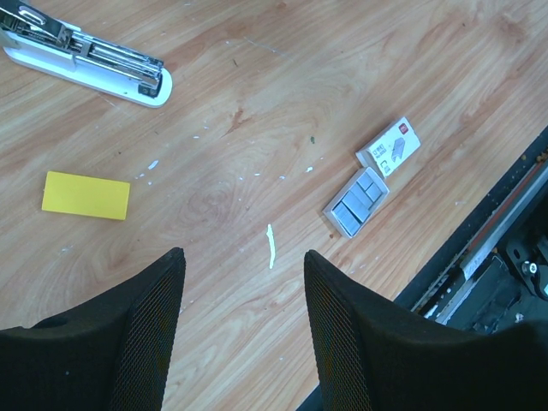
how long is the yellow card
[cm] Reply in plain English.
Taking its longest dimension, the yellow card measures about 4.9 cm.
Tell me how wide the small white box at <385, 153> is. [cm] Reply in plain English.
The width of the small white box at <385, 153> is 3.1 cm.
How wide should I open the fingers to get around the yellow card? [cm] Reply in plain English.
The span of the yellow card from edge to edge is 2.4 cm.
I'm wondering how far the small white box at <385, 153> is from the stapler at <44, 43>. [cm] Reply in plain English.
Going straight from the stapler at <44, 43> to the small white box at <385, 153> covers 26.2 cm.
